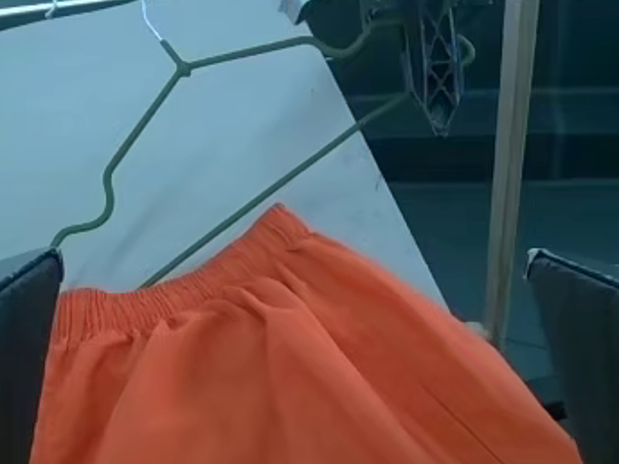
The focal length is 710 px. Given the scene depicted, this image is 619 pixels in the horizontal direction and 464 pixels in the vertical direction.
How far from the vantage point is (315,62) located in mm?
558

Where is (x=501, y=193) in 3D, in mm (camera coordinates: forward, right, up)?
(960, 246, 51)

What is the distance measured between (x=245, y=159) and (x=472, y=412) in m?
0.240

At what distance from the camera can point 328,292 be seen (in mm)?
359

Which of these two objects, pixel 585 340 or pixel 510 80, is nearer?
pixel 585 340

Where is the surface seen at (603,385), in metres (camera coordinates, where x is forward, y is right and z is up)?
(0.090, 0.035, -0.019)

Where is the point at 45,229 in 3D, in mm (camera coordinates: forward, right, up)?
(443, -170, 2)

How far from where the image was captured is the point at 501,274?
1.046 m

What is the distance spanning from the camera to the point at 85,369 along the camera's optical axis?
0.334 metres

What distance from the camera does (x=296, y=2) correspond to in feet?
1.355

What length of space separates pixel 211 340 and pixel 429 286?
0.373ft

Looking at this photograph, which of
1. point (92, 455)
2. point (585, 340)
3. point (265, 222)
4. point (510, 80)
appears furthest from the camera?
point (510, 80)

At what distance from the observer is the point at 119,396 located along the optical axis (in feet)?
1.047

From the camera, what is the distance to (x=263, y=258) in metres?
0.382

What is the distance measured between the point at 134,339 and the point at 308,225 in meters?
0.125

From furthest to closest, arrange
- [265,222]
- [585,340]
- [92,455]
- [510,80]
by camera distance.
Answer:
1. [510,80]
2. [265,222]
3. [92,455]
4. [585,340]

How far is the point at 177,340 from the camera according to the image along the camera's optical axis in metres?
0.342

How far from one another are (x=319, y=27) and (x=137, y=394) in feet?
0.830

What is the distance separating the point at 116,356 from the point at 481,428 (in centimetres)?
17.1

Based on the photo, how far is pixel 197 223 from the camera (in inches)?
16.98

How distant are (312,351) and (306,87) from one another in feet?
0.875

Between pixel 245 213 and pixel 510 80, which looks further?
pixel 510 80

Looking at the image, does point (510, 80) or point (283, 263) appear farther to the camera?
point (510, 80)
